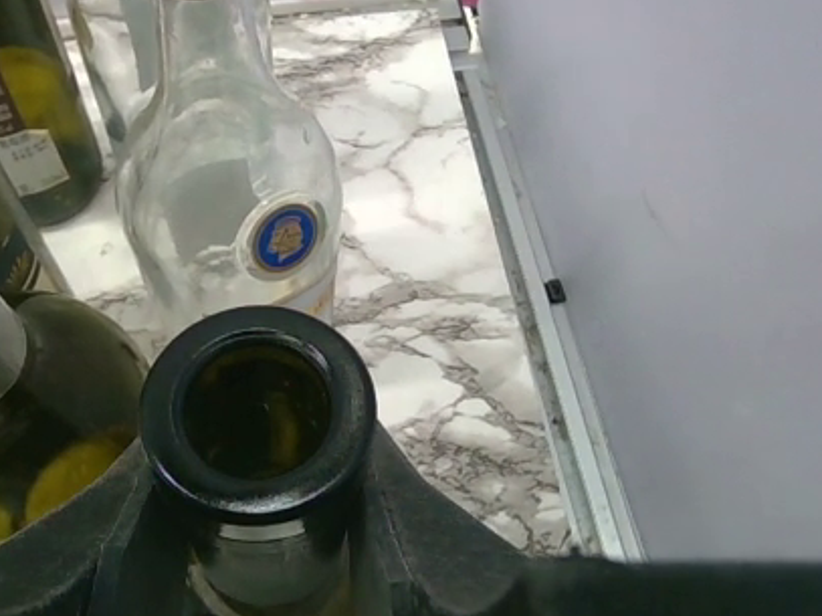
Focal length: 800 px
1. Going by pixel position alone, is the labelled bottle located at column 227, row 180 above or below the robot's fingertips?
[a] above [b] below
[a]
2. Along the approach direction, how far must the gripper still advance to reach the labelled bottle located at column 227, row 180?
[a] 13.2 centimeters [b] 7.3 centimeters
[a]
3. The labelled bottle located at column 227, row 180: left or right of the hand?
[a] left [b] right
[a]
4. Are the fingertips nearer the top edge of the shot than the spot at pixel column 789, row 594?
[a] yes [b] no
[a]
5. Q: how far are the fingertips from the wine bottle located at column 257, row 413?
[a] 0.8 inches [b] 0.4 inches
[b]
